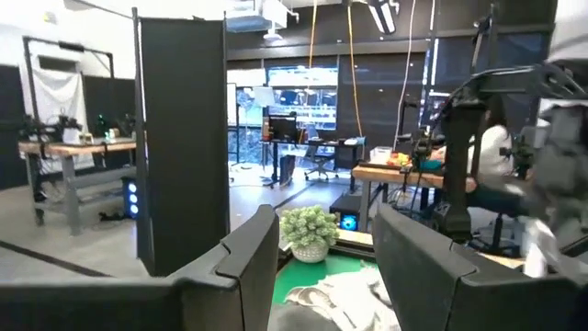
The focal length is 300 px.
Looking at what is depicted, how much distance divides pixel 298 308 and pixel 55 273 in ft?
8.602

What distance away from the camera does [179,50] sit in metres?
1.617

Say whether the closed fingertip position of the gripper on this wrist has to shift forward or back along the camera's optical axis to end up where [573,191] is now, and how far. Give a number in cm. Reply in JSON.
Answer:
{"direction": "forward", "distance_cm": 25.5}

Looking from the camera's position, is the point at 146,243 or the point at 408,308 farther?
the point at 146,243

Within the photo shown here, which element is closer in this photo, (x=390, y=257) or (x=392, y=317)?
(x=390, y=257)

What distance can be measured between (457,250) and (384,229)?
24mm

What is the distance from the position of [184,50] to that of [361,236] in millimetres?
1380

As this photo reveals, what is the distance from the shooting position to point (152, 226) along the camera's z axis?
6.471 ft

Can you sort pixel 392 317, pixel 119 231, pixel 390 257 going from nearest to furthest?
pixel 390 257
pixel 392 317
pixel 119 231

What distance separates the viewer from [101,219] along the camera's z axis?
3.303 m

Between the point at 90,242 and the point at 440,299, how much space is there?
11.248ft

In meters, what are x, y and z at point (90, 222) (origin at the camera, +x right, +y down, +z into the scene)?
(-2.268, 0.589, 3.245)

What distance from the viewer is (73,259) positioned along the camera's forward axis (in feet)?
8.041

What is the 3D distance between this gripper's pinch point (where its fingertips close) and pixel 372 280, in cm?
55.6

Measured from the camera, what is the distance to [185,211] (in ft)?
6.363

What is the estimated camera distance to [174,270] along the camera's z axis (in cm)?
206.4

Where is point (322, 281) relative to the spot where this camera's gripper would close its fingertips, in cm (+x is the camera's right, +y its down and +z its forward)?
(4.0, 20.4, 47.5)

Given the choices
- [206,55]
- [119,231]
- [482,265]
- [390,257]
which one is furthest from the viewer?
[119,231]

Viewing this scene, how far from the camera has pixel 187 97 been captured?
168.9cm

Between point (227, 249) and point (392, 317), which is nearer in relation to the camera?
point (227, 249)

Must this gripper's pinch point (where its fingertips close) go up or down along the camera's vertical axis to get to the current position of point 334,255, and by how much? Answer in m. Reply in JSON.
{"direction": "down", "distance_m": 0.212}

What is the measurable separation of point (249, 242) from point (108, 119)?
157.82 inches

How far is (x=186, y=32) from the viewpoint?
1.610 meters

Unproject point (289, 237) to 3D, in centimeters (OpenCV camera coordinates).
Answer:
(-1.6, 16.9, 73.0)

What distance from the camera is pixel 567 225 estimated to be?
0.368 meters

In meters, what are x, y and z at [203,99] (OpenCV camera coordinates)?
(-0.534, -0.395, 1.709)

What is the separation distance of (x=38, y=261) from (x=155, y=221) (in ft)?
4.382
